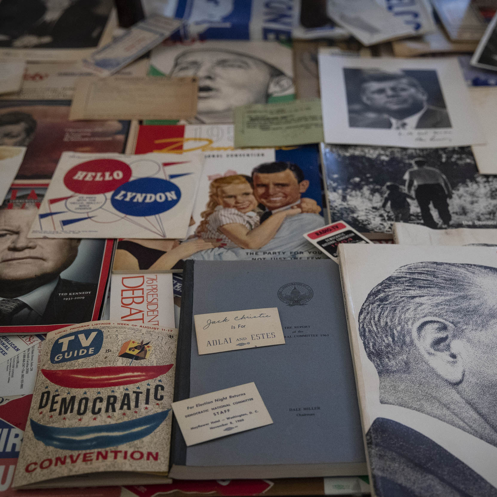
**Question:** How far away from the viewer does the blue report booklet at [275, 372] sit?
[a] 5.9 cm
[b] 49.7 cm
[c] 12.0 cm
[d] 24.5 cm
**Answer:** [b]

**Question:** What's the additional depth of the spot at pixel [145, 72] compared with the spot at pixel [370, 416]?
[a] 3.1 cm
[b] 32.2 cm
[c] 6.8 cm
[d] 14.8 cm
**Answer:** [b]

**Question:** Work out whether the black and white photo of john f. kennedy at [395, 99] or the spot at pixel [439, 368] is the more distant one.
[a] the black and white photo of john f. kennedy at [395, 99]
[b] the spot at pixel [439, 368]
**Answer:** [a]

